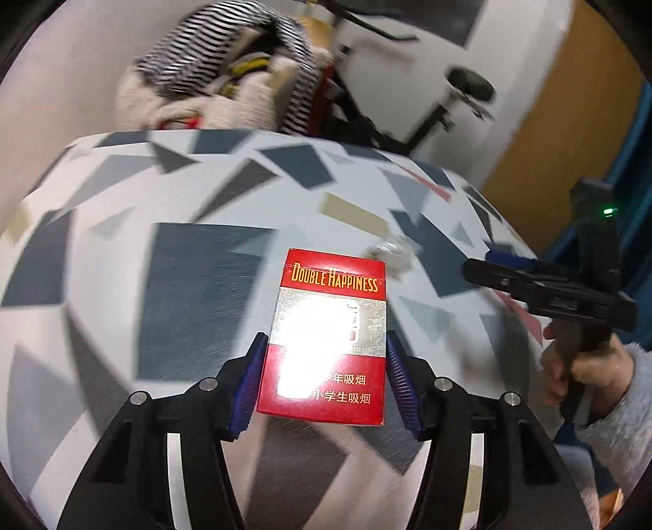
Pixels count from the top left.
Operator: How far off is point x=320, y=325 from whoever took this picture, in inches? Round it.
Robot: 4 in
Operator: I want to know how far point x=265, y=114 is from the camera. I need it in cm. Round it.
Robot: 46 cm
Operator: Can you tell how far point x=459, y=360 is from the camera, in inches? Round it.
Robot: 8 in
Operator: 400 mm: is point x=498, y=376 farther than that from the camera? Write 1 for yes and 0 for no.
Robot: 0
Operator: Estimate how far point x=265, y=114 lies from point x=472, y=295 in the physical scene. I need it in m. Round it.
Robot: 0.52 m
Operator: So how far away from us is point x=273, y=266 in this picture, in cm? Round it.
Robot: 21 cm
